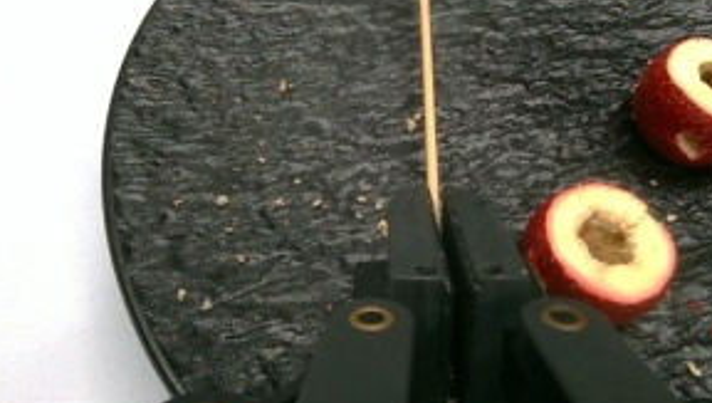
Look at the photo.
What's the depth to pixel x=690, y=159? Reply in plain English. The estimated depth of pixel x=690, y=159 from the camera is 12.7 centimetres.
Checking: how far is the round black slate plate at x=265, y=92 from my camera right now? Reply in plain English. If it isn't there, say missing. As far as I can tell, the round black slate plate at x=265, y=92 is 13.4 centimetres from the camera.
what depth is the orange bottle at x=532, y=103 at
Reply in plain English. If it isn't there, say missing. missing
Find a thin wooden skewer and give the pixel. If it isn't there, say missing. x=426, y=55
